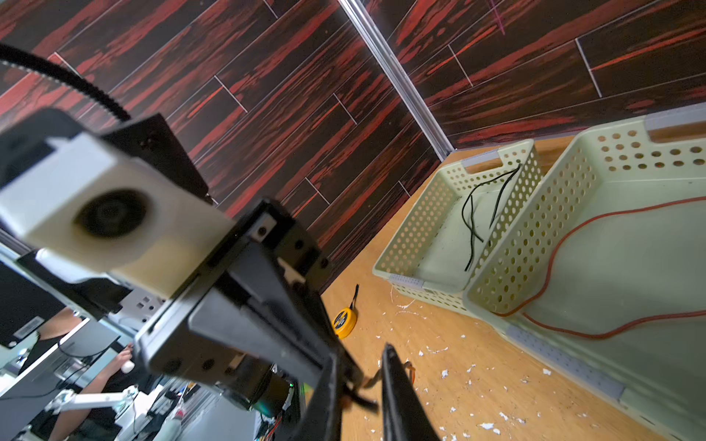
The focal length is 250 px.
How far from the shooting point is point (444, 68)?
0.64 metres

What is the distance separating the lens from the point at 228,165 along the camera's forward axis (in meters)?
0.69

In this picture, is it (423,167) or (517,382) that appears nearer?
(517,382)

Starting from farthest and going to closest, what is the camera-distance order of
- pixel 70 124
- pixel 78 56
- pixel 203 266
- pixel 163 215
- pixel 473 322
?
1. pixel 78 56
2. pixel 473 322
3. pixel 203 266
4. pixel 163 215
5. pixel 70 124

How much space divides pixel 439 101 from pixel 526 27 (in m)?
0.32

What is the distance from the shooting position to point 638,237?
27.8 cm

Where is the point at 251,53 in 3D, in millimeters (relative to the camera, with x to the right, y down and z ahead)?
(-298, -419, 672)

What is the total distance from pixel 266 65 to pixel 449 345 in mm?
765

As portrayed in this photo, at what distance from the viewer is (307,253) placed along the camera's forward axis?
17.8 centimetres

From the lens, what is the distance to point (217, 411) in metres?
0.67

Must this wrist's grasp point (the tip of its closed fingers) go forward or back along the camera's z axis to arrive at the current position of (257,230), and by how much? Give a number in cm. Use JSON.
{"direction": "forward", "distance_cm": 6.4}

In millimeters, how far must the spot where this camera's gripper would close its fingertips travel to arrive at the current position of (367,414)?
349

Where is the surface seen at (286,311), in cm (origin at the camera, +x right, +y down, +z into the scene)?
(-3.4, 4.1, 11.5)

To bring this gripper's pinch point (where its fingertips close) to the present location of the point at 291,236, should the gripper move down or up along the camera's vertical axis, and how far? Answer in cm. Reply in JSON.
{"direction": "up", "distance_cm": 3.8}

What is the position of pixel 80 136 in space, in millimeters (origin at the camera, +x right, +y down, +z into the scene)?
(-85, -23, 75)

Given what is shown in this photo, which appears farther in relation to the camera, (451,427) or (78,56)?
(78,56)

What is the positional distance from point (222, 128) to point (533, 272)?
761 millimetres

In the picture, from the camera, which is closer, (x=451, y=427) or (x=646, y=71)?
(x=451, y=427)

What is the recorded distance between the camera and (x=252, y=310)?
117 millimetres

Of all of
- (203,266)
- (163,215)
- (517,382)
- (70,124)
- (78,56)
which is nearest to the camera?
(70,124)

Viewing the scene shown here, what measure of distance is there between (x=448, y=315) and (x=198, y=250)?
36.1cm

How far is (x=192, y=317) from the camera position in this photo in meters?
0.12

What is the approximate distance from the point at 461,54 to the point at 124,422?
1.76 meters

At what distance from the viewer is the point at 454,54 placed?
1.913 feet

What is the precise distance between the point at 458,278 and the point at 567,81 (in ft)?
1.28

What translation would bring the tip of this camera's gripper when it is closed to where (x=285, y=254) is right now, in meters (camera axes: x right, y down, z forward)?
(-0.049, -0.027, 0.071)

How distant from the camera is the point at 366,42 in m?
0.76
